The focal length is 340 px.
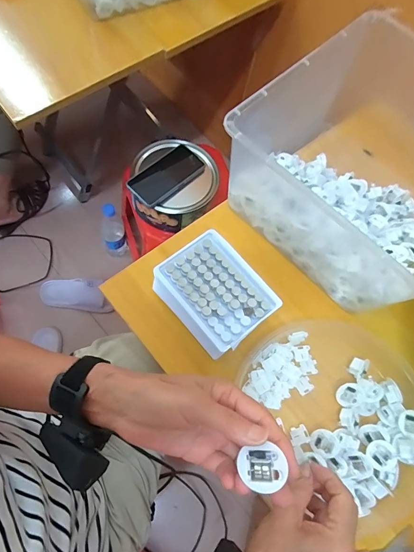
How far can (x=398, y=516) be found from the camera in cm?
35.7

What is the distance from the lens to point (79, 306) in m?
0.900

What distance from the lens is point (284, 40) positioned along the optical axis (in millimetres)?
892

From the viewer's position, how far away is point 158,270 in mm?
407

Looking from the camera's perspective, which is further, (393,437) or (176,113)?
(176,113)

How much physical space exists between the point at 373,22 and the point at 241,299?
16.55 inches

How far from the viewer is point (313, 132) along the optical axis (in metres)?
0.606

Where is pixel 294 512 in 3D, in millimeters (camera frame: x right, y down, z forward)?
(74, 204, 272)

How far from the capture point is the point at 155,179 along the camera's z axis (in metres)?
0.924

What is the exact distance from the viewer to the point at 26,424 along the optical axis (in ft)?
1.175

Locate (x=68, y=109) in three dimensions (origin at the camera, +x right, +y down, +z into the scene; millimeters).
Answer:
(-388, -448, 963)

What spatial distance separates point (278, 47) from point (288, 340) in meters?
0.781

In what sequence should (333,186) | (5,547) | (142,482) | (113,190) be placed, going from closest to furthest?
1. (5,547)
2. (142,482)
3. (333,186)
4. (113,190)

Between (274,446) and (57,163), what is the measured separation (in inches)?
46.13

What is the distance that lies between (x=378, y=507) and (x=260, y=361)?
204 millimetres

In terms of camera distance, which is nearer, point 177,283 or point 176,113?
point 177,283

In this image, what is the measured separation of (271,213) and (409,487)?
0.362 m

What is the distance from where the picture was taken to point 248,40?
3.001 feet

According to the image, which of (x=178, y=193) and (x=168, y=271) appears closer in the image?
(x=168, y=271)

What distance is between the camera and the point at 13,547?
0.208 metres

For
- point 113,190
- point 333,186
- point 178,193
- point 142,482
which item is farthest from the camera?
point 113,190

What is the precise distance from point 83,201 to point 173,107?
417 mm

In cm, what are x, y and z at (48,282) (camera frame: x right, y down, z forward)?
(-45.1, 2.6, 91.8)
